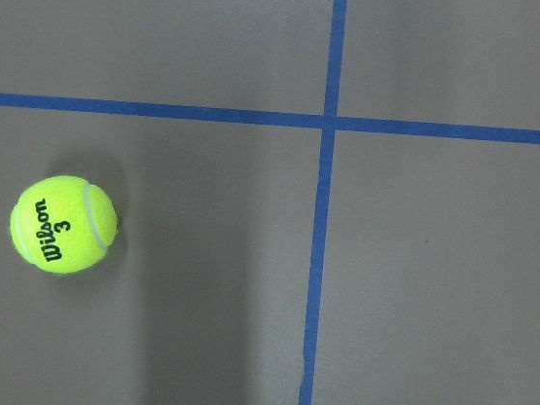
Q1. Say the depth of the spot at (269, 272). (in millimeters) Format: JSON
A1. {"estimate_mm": 351}

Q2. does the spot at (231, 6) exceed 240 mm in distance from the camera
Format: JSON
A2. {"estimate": true}

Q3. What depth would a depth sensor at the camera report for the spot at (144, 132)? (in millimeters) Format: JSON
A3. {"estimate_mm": 351}

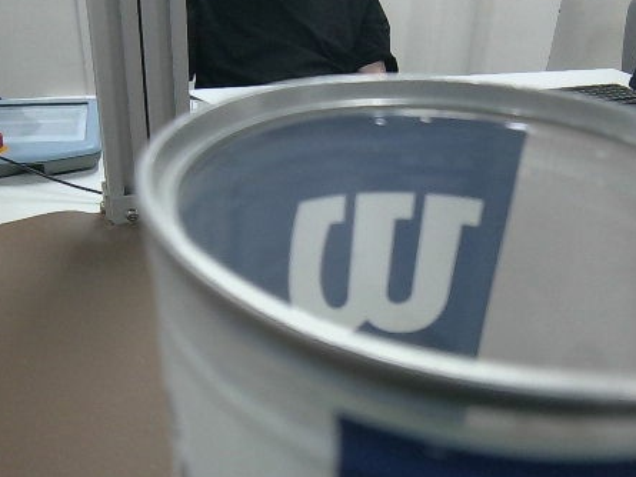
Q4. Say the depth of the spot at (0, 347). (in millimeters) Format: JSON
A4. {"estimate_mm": 376}

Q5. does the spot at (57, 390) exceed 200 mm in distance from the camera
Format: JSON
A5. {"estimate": true}

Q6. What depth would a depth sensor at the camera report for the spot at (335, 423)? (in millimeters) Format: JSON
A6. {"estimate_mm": 75}

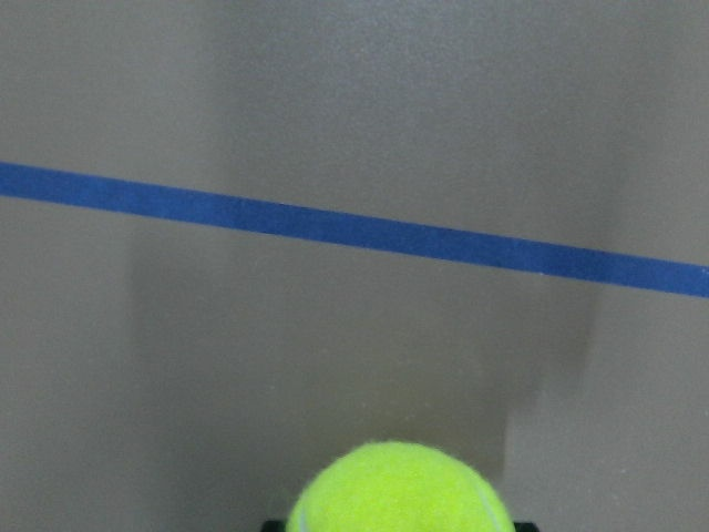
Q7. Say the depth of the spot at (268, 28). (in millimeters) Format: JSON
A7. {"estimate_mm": 150}

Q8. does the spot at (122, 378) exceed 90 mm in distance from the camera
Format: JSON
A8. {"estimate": true}

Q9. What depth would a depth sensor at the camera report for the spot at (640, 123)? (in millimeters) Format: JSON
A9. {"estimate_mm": 158}

